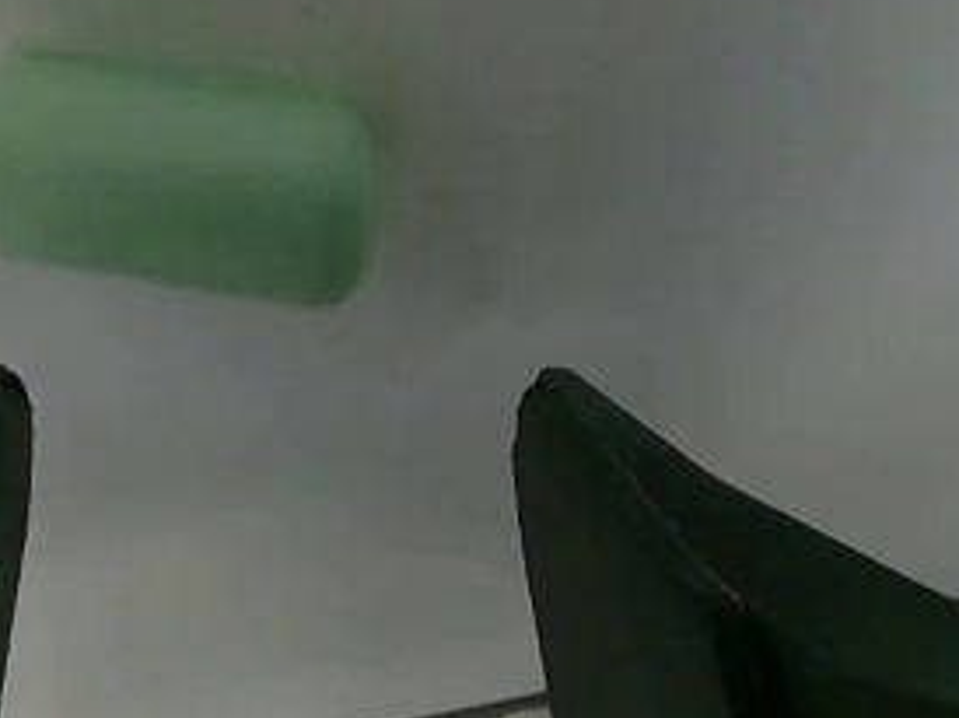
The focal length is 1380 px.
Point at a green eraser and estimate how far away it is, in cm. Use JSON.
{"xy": [176, 180], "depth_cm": 13.9}
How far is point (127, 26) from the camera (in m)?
0.144
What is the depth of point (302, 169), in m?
0.137
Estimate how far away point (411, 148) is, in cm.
14.7
